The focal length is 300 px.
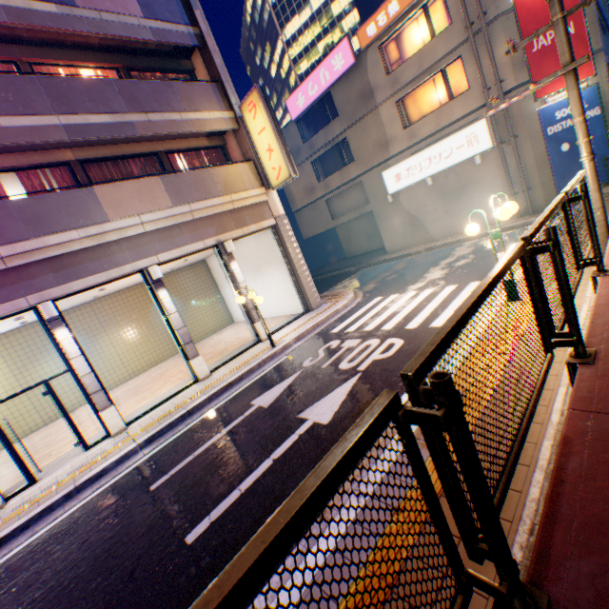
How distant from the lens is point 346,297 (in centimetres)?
1400

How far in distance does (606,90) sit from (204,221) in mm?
18703

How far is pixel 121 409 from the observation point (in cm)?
1130

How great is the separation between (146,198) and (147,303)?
8237mm

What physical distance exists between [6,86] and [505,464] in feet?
42.3

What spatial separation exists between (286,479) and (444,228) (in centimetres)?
1789

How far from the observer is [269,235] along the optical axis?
1390cm

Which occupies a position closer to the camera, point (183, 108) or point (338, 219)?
point (183, 108)

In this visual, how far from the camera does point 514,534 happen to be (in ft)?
8.73

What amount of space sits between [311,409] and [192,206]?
8.35 m

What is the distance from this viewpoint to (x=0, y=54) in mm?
9039

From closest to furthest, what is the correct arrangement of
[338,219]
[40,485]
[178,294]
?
1. [40,485]
2. [178,294]
3. [338,219]

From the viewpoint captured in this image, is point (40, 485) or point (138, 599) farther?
point (40, 485)

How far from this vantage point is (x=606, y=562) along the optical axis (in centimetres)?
150

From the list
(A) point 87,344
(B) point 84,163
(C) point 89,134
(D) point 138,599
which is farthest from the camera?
(A) point 87,344

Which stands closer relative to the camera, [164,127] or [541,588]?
[541,588]

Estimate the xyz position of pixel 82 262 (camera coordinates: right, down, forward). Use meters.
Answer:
(-6.42, -1.22, 8.80)

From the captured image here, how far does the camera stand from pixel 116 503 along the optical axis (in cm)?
594

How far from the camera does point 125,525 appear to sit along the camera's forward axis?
521cm

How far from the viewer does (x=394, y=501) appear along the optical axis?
3400 mm

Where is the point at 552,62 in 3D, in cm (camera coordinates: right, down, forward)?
(1100, -1075, 1352)

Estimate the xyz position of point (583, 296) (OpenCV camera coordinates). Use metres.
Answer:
(5.42, -0.16, 5.91)

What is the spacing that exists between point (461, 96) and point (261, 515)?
1933cm
